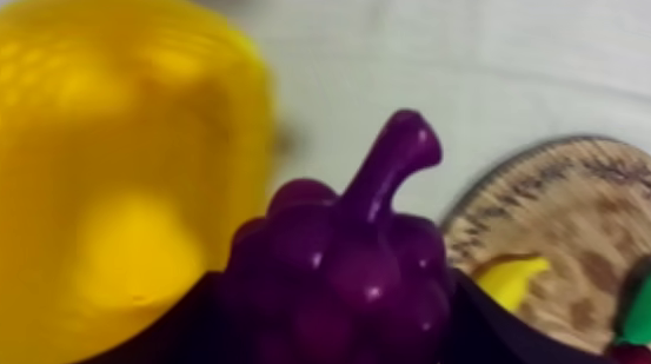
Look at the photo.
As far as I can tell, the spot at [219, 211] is 31 centimetres from the camera.
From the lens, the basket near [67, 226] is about 30 centimetres away.
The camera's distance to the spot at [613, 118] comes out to 33 centimetres.
